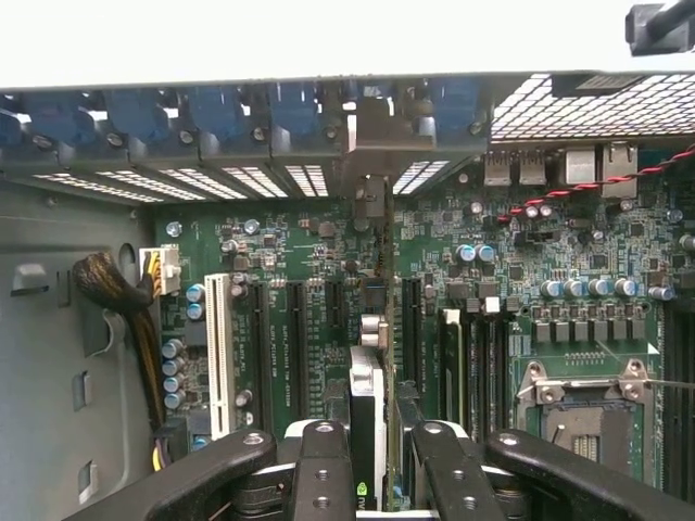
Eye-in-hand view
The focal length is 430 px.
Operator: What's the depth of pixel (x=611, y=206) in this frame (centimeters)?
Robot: Approximately 22.9 cm.
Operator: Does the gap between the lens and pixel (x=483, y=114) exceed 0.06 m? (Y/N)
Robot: Y.
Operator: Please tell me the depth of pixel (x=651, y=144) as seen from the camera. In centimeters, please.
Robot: Approximately 20.4 cm.
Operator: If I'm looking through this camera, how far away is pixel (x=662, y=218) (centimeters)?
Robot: Approximately 23.0 cm.
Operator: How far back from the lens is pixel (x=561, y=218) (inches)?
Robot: Approximately 9.0 in.
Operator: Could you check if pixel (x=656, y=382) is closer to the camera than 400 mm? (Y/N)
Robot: Y.
